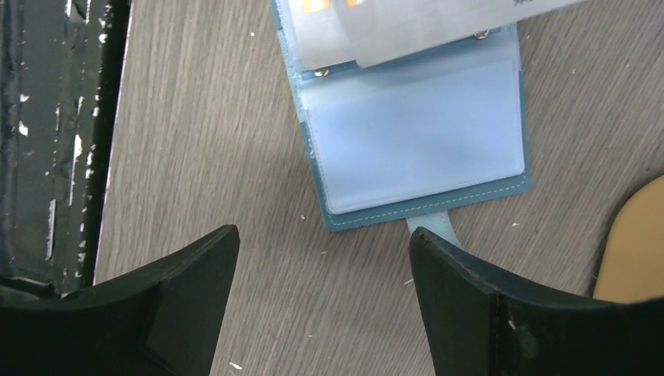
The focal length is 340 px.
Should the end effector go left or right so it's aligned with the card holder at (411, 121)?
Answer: Right
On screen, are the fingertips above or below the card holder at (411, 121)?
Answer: Below
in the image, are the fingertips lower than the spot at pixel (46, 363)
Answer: No
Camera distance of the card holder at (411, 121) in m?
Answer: 0.154 metres
